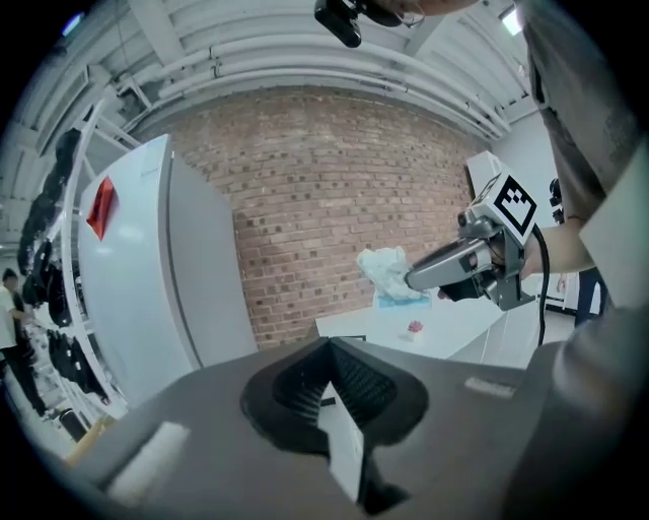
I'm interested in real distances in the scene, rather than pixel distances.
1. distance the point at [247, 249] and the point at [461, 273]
Approximately 93.0 cm.
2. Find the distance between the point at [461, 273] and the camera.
Approximately 13.8 cm.
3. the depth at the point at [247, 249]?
Approximately 83.5 cm.
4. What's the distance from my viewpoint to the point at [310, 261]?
Approximately 90.5 cm.
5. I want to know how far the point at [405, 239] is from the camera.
Approximately 102.0 cm.
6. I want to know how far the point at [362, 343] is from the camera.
Approximately 9.6 cm.
